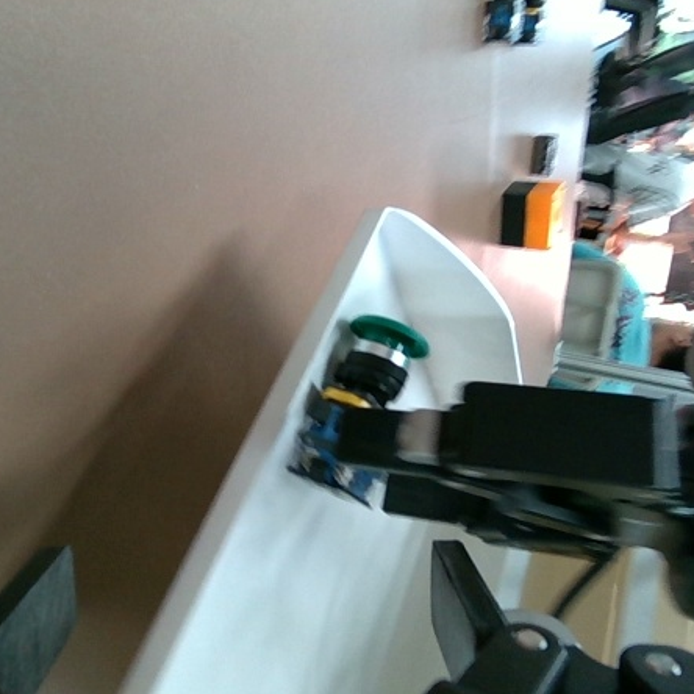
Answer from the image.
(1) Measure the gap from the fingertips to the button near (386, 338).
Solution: About 14.9cm
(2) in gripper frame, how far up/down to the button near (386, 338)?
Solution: Up 4.6cm
